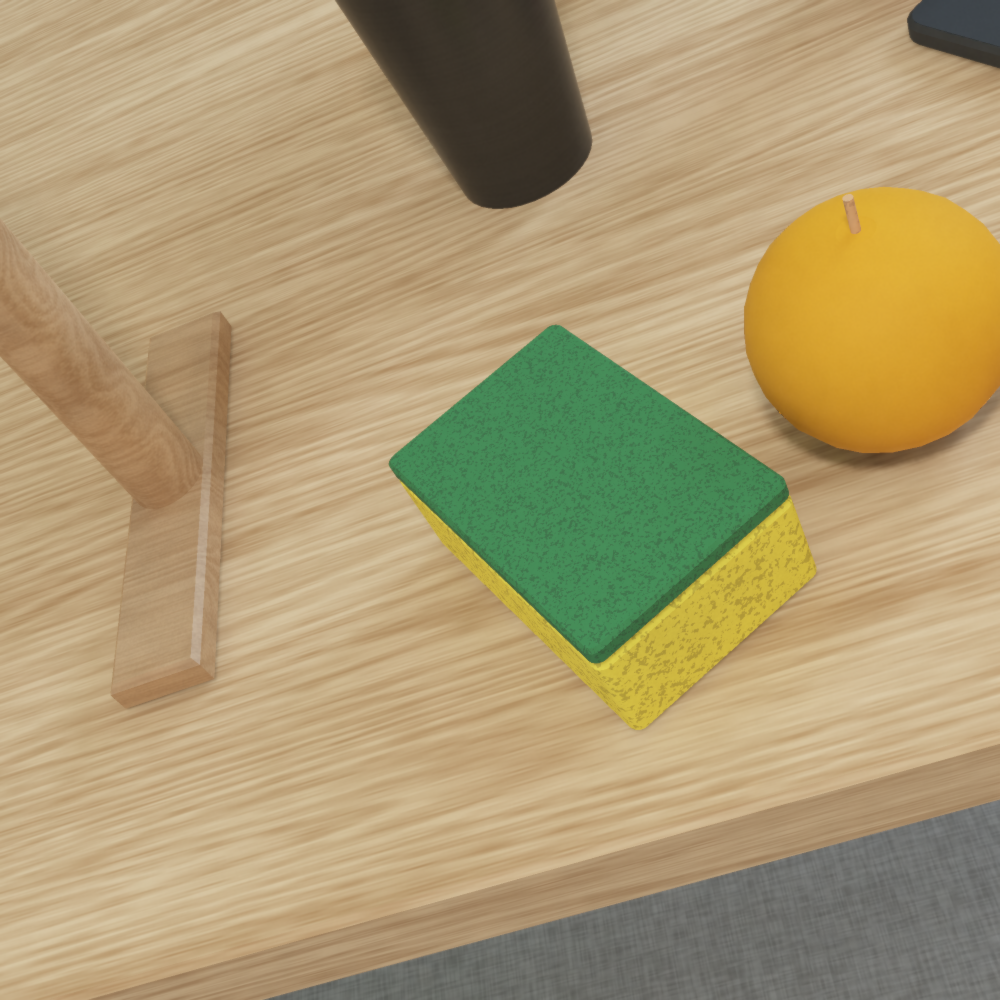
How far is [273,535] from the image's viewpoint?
42.5 centimetres

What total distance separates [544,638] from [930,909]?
74.0 cm

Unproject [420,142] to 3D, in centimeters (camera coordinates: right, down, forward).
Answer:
(-3.2, -14.2, 53.4)

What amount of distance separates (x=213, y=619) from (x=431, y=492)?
0.094 metres

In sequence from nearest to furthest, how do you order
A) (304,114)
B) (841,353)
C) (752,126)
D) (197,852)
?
(841,353)
(197,852)
(752,126)
(304,114)

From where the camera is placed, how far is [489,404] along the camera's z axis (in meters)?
0.366

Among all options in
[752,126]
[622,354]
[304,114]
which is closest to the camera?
[622,354]

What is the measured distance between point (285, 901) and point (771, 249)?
20.5cm

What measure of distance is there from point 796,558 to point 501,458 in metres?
0.080

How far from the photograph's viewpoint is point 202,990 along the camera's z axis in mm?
349

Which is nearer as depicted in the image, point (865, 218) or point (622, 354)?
point (865, 218)

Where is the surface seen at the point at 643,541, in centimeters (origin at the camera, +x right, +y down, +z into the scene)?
(3.4, 1.0, 31.7)

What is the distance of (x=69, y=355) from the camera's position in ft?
1.277

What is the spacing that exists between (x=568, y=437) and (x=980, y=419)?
10.7 cm

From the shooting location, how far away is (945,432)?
33.2cm

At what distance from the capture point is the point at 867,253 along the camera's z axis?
1.031 ft

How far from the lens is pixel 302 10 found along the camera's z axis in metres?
0.645

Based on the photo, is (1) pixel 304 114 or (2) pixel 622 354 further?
(1) pixel 304 114

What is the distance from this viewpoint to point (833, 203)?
0.332 m

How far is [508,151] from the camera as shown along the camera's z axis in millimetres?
462

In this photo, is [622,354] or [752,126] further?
[752,126]

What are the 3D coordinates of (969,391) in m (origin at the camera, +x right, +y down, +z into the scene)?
(0.111, -0.026, 0.319)

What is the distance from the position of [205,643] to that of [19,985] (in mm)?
103
